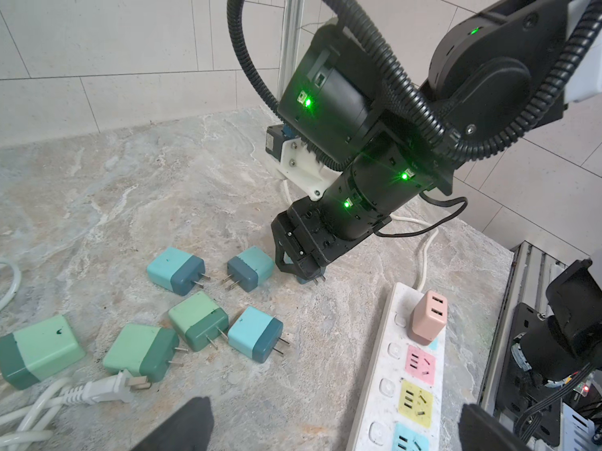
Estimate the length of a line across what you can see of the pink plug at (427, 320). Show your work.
Physical size ≈ 5.9 cm
Opposite edges: (417, 342), (440, 295)
Size in the image = √((440 − 417)² + (342 − 295)²) = 52 px
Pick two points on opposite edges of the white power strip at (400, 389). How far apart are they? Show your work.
Physical size ≈ 8.2 cm
Opposite edges: (365, 380), (440, 400)
Size in the image = √((440 − 365)² + (400 − 380)²) = 78 px
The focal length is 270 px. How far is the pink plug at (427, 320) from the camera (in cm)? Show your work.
Distance from the camera = focal length × physical size ÷ size in the image = 270 × 5.9 ÷ 52 = 30.6 cm
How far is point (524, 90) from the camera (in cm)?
14.3
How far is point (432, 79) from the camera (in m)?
0.176
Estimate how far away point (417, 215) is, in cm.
56.6
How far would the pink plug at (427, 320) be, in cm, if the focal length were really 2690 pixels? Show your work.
Distance from the camera = focal length × physical size ÷ size in the image = 2690 × 5.9 ÷ 52 = 305.2 cm
